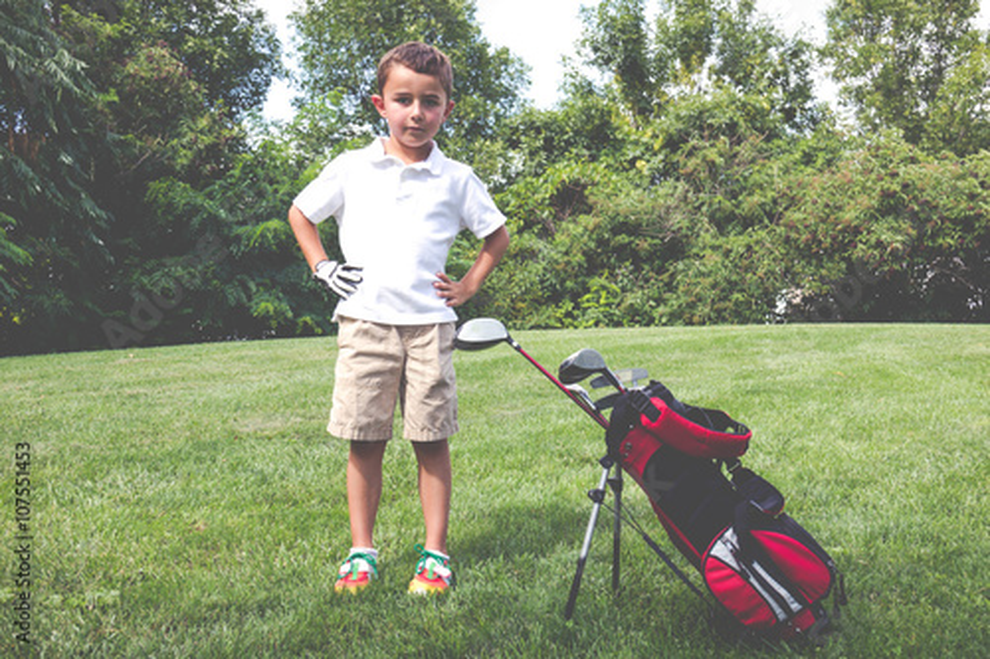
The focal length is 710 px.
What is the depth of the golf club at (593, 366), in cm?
205.5
